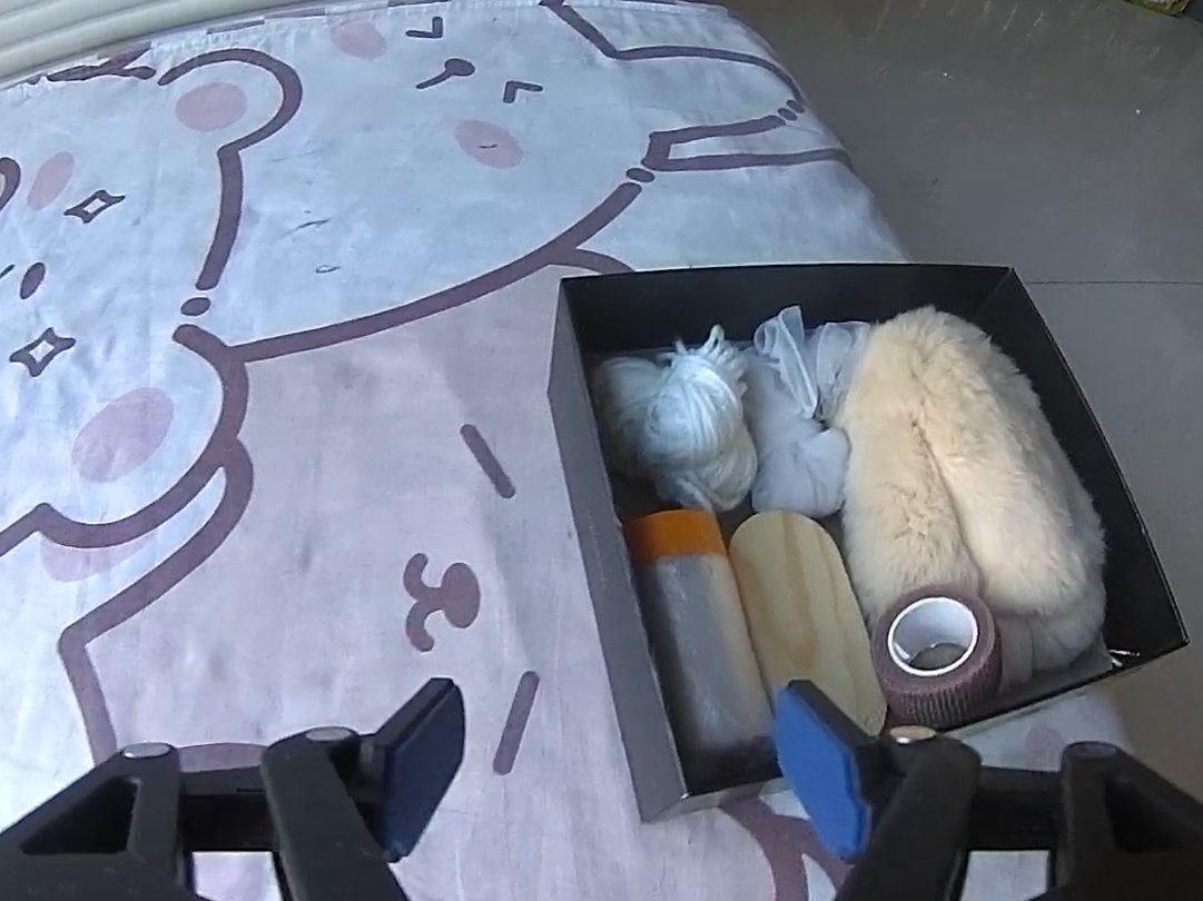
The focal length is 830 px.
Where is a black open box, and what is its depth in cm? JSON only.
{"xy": [590, 451], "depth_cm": 26.8}
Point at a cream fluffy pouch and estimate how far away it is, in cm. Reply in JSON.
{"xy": [957, 461], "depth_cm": 27.3}
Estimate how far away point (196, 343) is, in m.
0.335
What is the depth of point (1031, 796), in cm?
8.8
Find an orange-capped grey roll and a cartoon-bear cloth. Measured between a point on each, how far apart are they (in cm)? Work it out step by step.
Orange-capped grey roll: at (702, 626), depth: about 25.9 cm
Cartoon-bear cloth: at (179, 360), depth: about 33.0 cm
Offset in the image plane: about 24.4 cm
Depth offset = 33.0 - 25.9 = 7.1 cm
Straight-line distance = sqrt(offset in the image plane^2 + depth offset^2) = sqrt(24.4^2 + 7.1^2) = 25.4 cm
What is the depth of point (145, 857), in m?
0.069
